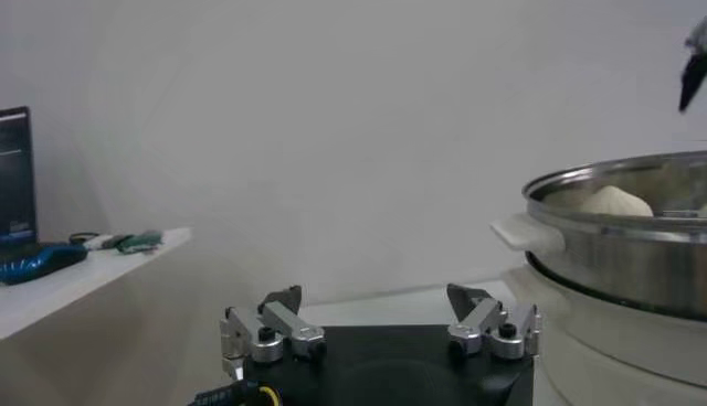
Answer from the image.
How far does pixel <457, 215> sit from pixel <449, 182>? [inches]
2.6 inches
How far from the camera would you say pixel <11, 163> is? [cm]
62.4 centimetres
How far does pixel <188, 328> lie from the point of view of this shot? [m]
0.755 metres
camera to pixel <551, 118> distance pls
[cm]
62.5 centimetres
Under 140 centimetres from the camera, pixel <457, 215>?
yes
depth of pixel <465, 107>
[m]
0.628 metres
